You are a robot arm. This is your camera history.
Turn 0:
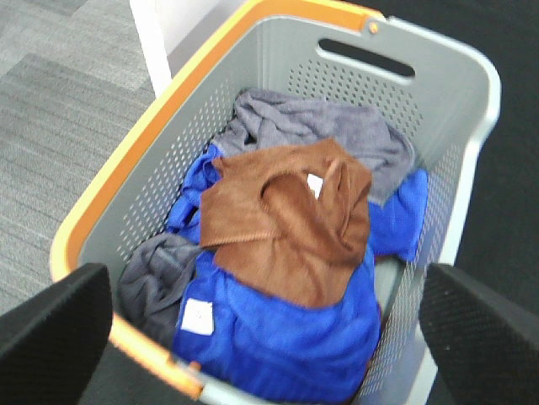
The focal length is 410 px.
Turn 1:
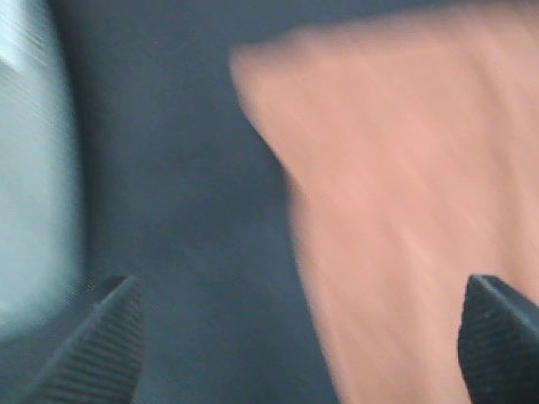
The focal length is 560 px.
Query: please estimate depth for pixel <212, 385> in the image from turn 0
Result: around 24.3 centimeters
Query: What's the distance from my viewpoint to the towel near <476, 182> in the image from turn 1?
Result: around 45.9 centimeters
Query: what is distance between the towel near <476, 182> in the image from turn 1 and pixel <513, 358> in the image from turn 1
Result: around 38.7 centimeters
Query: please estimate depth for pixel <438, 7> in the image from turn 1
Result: around 55.1 centimeters
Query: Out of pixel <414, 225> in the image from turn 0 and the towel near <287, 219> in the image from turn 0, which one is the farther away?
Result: pixel <414, 225> in the image from turn 0
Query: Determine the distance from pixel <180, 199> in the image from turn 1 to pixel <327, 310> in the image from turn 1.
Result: around 14.5 centimeters
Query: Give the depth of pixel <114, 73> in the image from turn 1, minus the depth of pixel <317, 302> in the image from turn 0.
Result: 13.1 centimeters
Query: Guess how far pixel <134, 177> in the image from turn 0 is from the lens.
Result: around 35.5 centimeters
